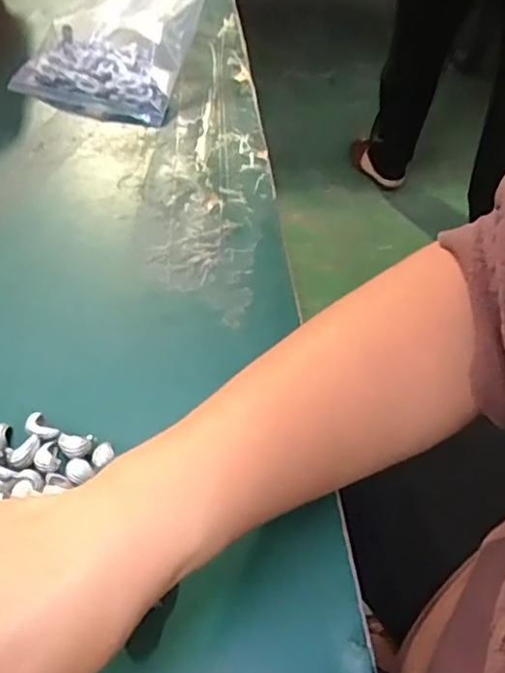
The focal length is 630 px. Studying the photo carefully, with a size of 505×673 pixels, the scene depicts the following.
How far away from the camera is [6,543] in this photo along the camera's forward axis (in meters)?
0.221

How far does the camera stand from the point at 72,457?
0.328 metres

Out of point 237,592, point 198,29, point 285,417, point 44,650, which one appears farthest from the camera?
point 198,29

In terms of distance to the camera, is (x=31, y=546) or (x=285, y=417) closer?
(x=31, y=546)

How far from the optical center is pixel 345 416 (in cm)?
26.6

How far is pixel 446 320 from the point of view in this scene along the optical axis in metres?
0.273

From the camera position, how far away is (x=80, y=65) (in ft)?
1.763

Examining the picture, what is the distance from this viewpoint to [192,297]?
0.404m

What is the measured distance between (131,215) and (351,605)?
29.3 centimetres

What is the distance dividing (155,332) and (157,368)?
2.6cm

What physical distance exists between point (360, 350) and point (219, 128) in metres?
0.305

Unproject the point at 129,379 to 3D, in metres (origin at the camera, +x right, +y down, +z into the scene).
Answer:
(-0.071, 0.026, 0.368)

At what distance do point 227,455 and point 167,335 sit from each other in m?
0.150

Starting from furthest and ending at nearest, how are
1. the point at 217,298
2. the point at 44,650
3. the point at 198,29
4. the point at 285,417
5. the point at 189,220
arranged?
the point at 198,29 > the point at 189,220 > the point at 217,298 > the point at 285,417 > the point at 44,650

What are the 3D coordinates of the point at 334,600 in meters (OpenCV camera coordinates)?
(0.038, 0.124, 0.286)

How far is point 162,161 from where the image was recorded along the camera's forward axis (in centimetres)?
48.7

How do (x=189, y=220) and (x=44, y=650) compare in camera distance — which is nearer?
(x=44, y=650)

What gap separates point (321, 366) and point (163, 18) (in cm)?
42.1

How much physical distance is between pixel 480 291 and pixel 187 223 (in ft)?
0.755

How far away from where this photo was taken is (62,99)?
1.751ft

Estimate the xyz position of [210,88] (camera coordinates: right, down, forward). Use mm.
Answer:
(-35, -205, 541)

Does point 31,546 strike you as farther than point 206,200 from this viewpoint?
No

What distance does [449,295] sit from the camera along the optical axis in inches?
10.95
